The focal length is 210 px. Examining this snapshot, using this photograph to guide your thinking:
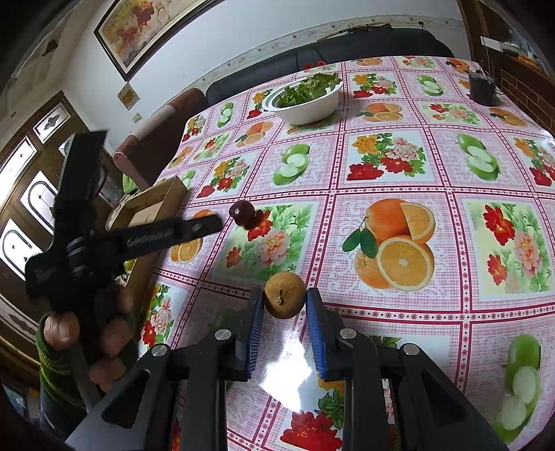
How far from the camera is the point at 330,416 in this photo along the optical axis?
0.324 ft

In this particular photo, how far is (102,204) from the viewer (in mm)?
2273

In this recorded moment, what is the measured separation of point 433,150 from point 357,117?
142mm

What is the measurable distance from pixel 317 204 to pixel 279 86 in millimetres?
389

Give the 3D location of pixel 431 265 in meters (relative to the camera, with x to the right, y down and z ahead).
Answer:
(0.111, 0.020, 0.131)

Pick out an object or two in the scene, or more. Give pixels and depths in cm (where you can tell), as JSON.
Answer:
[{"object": "small dark container", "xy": [481, 86]}, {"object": "brown round fruit", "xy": [284, 300], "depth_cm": 10.8}]

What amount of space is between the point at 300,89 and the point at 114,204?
3.344 m

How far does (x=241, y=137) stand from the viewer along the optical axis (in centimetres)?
40.2

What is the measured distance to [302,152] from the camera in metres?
0.277

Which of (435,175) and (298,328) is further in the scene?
(435,175)

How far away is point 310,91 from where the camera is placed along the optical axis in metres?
0.289

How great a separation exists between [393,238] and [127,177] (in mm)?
2820

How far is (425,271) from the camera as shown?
131 millimetres

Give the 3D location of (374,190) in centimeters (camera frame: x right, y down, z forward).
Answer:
(9.0, -4.8, 19.4)

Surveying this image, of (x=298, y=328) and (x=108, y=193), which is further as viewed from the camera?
(x=108, y=193)

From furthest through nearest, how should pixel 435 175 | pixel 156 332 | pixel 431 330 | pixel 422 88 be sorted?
1. pixel 422 88
2. pixel 156 332
3. pixel 435 175
4. pixel 431 330

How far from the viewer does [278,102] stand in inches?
12.78

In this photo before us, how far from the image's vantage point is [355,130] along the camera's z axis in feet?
0.867
